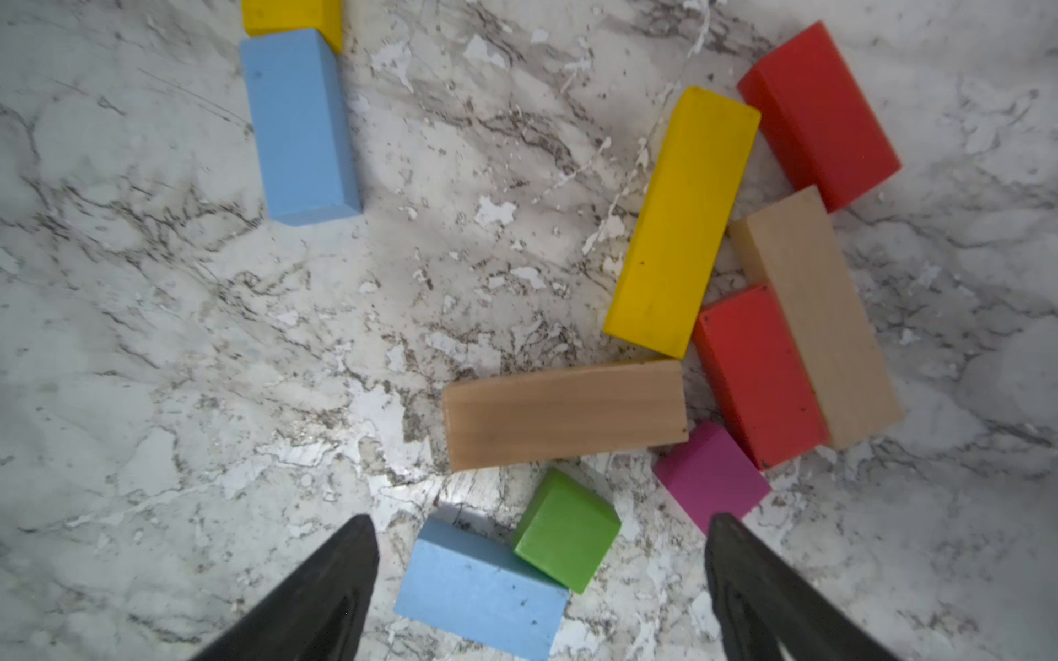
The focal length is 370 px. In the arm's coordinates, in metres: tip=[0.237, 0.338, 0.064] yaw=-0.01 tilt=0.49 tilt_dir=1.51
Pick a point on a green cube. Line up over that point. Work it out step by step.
Green cube: at (566, 529)
Going straight down, the gripper lands at: (529, 463)
Gap right in the image: about 0.014 m
Gap up in the image: about -0.018 m
Image right, in the arm's axes = (cos(yaw), sin(yaw)) = (cos(-0.01), sin(-0.01)) = (1.000, -0.010)
Image up, in the arm's axes = (-sin(yaw), cos(yaw)) = (0.010, 1.000)
Move = gap right * image right + gap up * image up = 0.014 * (1.000, -0.010) + (-0.018) * (0.010, 1.000) = (0.014, -0.018) m
New position = tip + move = (0.237, 0.338) + (0.014, -0.018) = (0.251, 0.320) m
Distance to move = sqrt(0.014^2 + (-0.018)^2) = 0.023 m
Lined up before the move (within 0.02 m)? 0.023 >= 0.02, so no
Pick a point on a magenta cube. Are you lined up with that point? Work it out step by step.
Magenta cube: at (710, 475)
Going straight down, the gripper lands at: (529, 463)
Gap right in the image: about 0.067 m
Gap up in the image: about 0.001 m
Image right, in the arm's axes = (cos(yaw), sin(yaw)) = (cos(-0.01), sin(-0.01)) = (1.000, -0.010)
Image up, in the arm's axes = (-sin(yaw), cos(yaw)) = (0.010, 1.000)
Move = gap right * image right + gap up * image up = 0.067 * (1.000, -0.010) + 0.001 * (0.010, 1.000) = (0.067, 0.000) m
New position = tip + move = (0.237, 0.338) + (0.067, 0.000) = (0.304, 0.338) m
Distance to move = sqrt(0.067^2 + 0.000^2) = 0.067 m
Lined up (within 0.02 m)? 0.067 >= 0.02, so no
